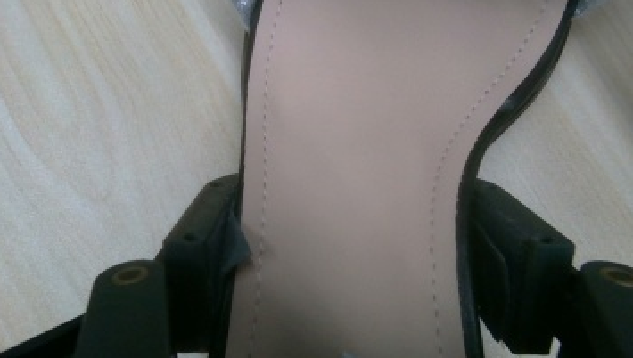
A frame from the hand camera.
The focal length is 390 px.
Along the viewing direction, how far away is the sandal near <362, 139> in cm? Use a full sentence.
The z-distance from the camera to the sandal near <362, 139> is 8.7 centimetres.
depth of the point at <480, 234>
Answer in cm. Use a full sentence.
In camera coordinates, the point at <480, 234> has a depth of 8.0 centimetres.
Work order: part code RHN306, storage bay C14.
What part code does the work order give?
RHN306
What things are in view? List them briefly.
A pinkish-tan stitched item that looks like a sandal or shoe sole, two black gripper fingers, and a light wood-grain surface.
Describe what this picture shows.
A pinkish-tan, sole-shaped item with stitching along its edges and a dark rim lies between two black gripper fingers over a light wood-grain surface.
